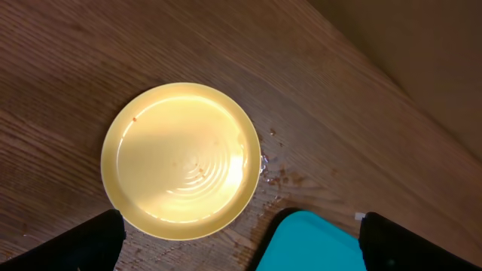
Prompt: How far to go forward till I'm level with the pale yellow plate at (181,157)? Reply in plain English.
Response: The forward offset of the pale yellow plate at (181,157) from the gripper's fingertips along the gripper's pointing direction is 0.193 metres.

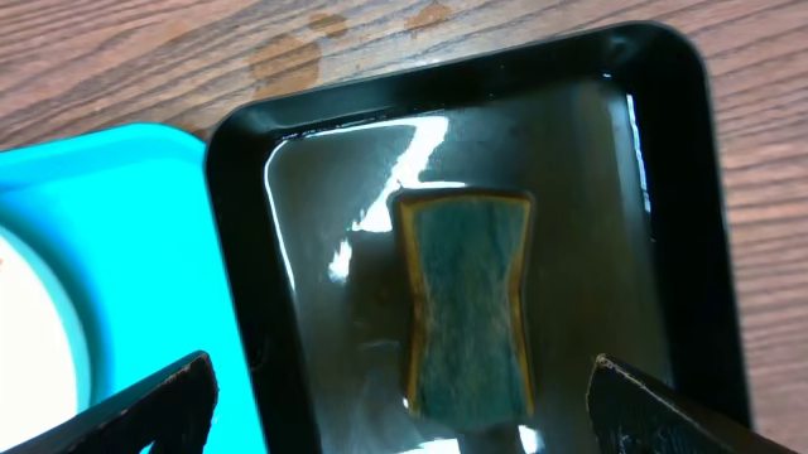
Prompt: How far to go forward till I'm level with the sponge at (465,303)? Reply in plain English.
Response: The forward offset of the sponge at (465,303) from the gripper's fingertips along the gripper's pointing direction is 0.067 metres.

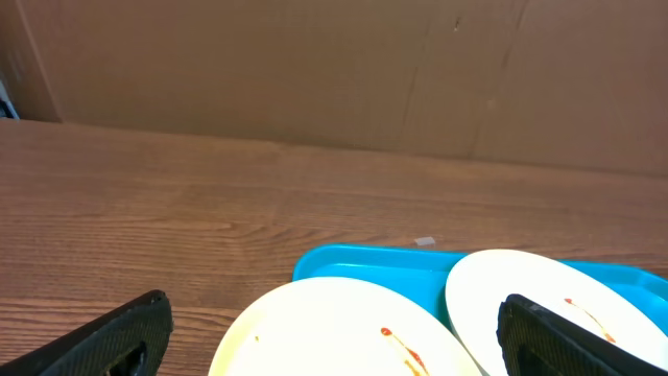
Prompt: How far to go forward till I'm level with the yellow-green plate at (312,326)? Reply in plain English.
Response: The forward offset of the yellow-green plate at (312,326) from the gripper's fingertips along the gripper's pointing direction is 0.124 metres.

